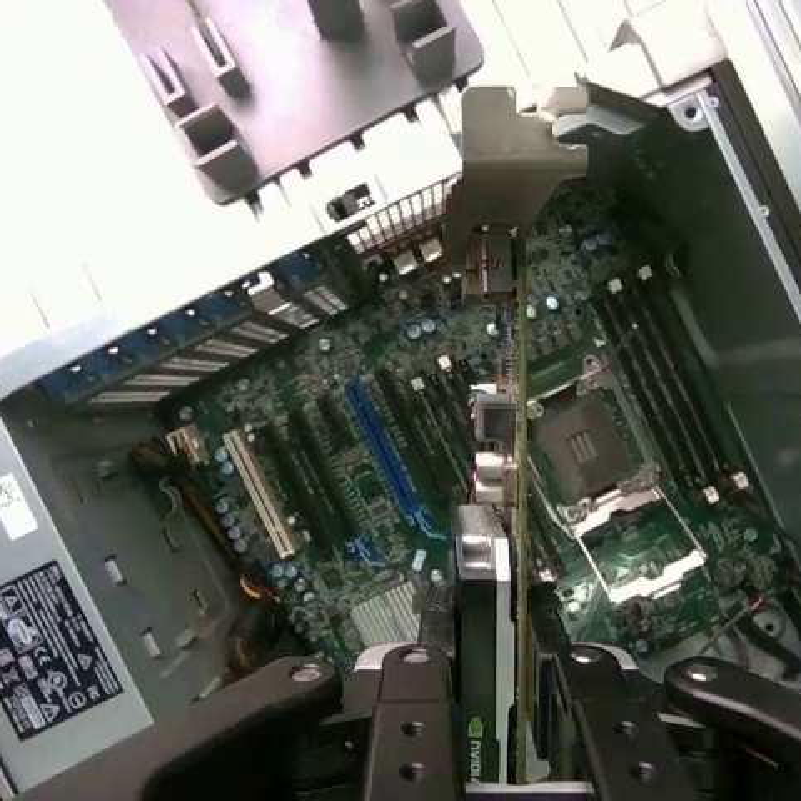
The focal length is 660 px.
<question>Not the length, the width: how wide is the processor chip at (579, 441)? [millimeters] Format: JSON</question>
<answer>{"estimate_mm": 49}</answer>
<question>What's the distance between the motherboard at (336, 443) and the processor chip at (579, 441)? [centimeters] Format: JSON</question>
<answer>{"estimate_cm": 15.6}</answer>
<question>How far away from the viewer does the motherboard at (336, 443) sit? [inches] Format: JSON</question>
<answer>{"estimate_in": 16.7}</answer>
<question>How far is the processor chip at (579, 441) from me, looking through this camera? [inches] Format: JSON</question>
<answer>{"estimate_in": 16.6}</answer>
